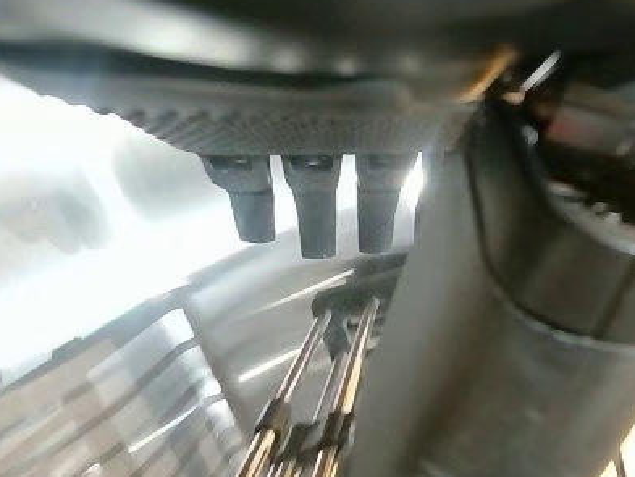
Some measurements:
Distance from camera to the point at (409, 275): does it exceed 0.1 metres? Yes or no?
No
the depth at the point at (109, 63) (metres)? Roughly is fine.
Around 0.06 metres
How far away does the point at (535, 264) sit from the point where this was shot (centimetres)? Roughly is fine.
Around 4 centimetres
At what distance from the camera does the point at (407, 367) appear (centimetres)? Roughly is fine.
Around 6 centimetres
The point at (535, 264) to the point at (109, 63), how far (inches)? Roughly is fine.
Around 2 inches
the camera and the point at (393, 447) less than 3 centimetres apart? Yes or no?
No
